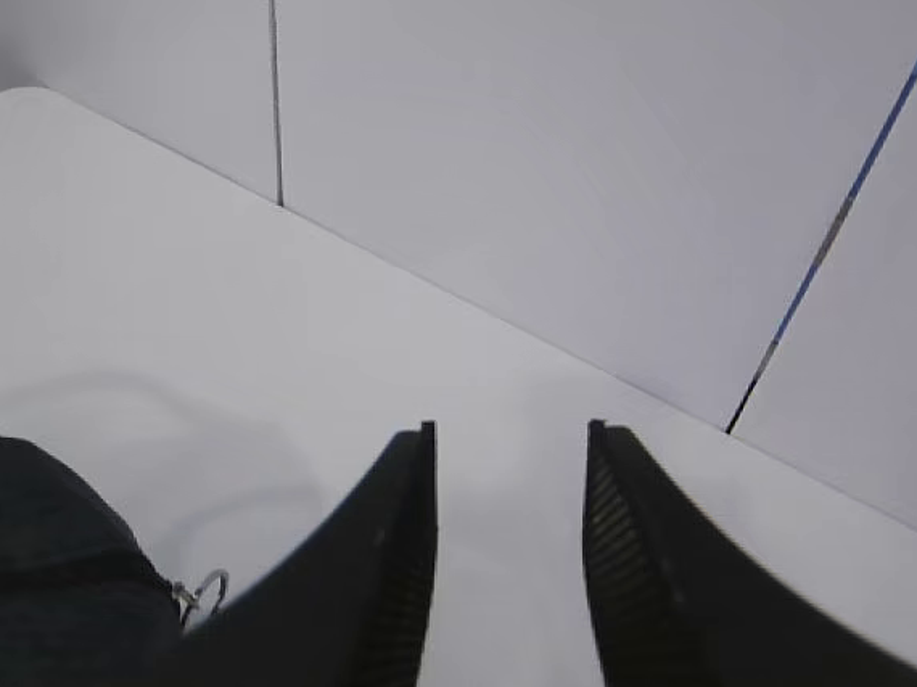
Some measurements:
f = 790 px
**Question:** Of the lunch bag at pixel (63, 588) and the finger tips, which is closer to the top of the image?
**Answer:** the finger tips

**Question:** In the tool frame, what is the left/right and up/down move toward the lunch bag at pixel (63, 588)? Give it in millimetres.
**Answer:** left: 125 millimetres; down: 90 millimetres

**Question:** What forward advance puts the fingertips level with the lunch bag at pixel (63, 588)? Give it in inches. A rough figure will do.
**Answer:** 3 inches

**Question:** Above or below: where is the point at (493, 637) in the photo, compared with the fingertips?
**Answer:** below

